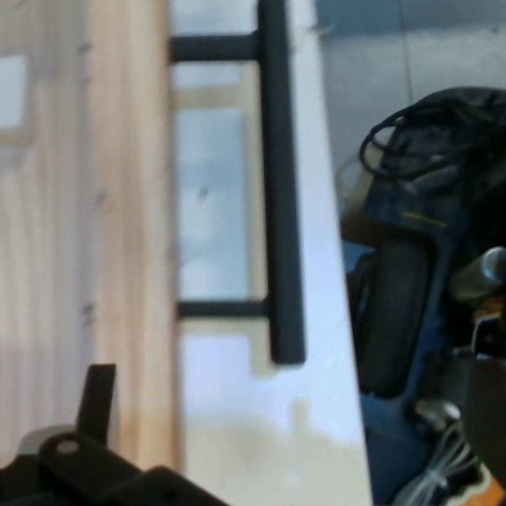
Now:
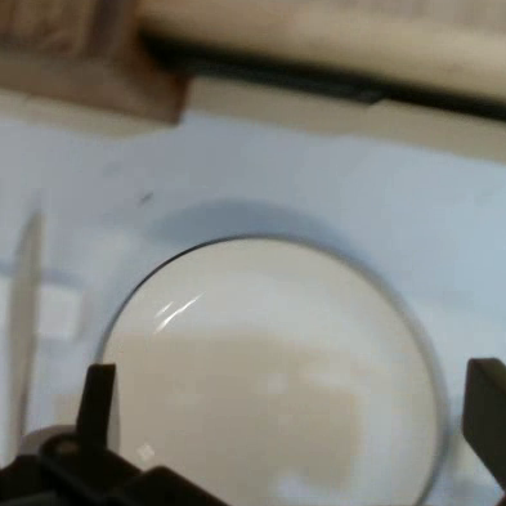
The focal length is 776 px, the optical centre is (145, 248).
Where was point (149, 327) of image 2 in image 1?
out of view
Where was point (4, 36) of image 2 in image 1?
out of view
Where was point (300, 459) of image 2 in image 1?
out of view
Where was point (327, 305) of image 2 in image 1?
out of view
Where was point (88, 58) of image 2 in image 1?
out of view
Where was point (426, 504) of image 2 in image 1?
out of view
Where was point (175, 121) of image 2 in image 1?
out of view
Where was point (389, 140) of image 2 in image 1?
out of view
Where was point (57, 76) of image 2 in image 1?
out of view
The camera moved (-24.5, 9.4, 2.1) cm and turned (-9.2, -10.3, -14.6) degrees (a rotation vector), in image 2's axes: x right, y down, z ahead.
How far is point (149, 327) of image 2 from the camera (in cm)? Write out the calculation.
In image 1: out of view, so can't triangulate
Depth by eye ~ 45.4 cm
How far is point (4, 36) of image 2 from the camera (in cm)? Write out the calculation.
In image 1: out of view, so can't triangulate
Depth by eye ~ 34.3 cm
